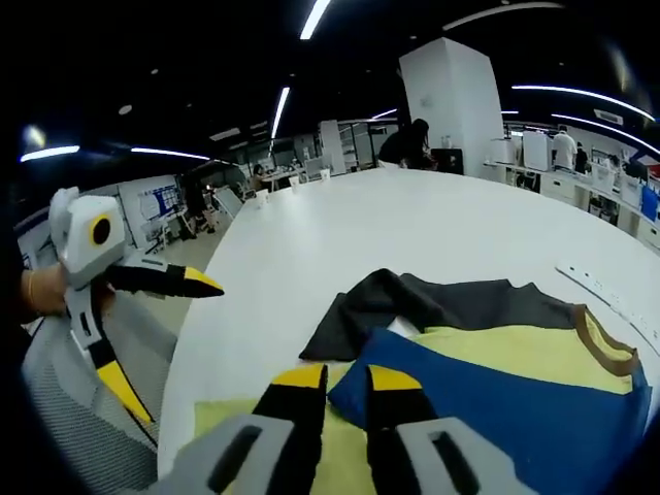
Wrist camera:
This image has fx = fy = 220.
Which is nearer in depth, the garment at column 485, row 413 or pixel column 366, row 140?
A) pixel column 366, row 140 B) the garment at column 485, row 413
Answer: B)
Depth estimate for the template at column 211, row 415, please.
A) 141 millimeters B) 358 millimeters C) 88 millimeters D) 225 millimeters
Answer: A)
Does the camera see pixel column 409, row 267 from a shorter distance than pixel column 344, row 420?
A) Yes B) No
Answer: B)
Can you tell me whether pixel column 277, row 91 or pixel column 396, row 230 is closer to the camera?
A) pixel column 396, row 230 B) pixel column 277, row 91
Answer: A)
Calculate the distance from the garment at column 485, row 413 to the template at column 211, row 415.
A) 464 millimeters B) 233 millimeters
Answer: B)
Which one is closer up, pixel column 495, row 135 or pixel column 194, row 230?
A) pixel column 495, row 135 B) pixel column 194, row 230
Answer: A)
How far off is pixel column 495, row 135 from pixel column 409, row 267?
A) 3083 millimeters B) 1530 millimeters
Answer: A)
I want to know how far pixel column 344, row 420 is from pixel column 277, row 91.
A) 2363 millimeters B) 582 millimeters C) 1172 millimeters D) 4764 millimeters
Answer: D)
